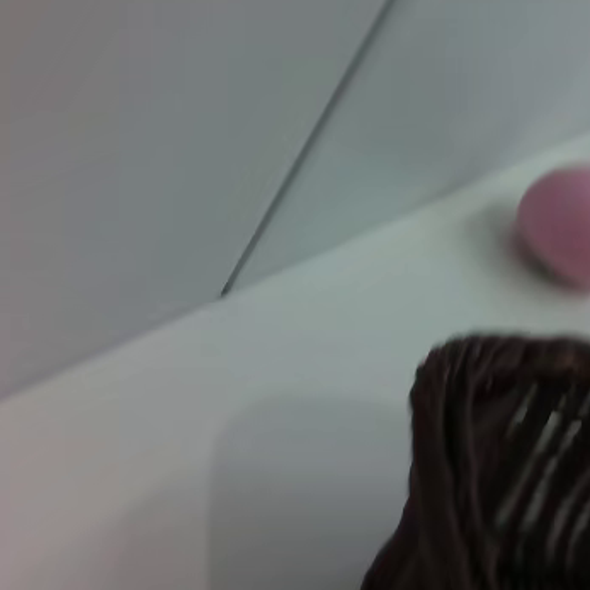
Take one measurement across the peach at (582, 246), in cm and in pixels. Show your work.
Physical size ≈ 6.4 cm
Endpoints: (582, 164), (582, 291)
Size in the image = 291 - 164 = 127 px
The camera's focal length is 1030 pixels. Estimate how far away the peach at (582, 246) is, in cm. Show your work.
Depth = focal length × physical size / size in the image = 1030 × 6.4 / 127 = 51.9 cm
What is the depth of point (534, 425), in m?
0.333
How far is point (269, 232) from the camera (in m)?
0.400
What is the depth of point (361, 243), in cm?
47.6
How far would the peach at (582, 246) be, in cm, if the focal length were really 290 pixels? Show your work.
Depth = focal length × physical size / size in the image = 290 × 6.4 / 127 = 14.6 cm
